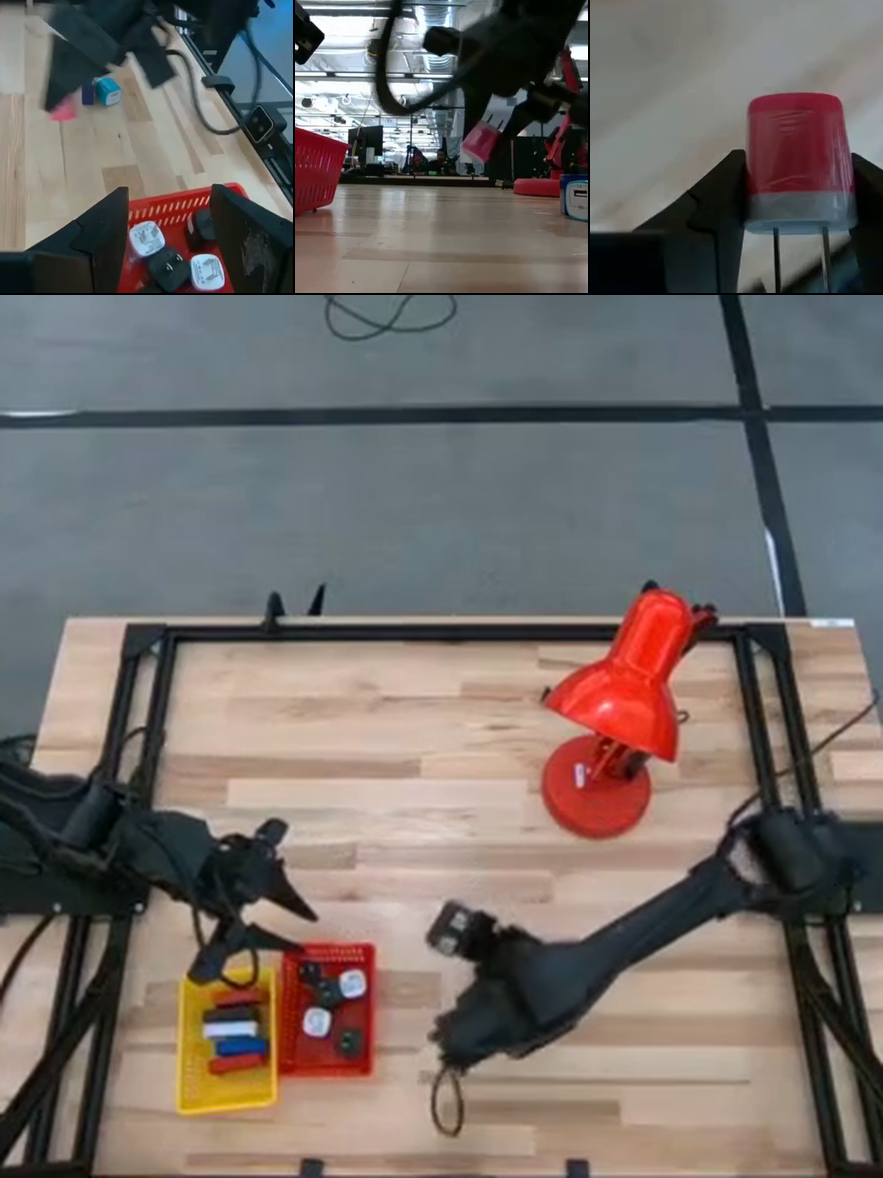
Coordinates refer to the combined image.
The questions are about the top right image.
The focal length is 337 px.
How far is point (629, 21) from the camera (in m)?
0.110
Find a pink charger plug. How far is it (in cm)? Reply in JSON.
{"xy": [799, 154], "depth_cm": 8.1}
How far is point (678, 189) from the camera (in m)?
0.190
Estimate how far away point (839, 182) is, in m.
0.081
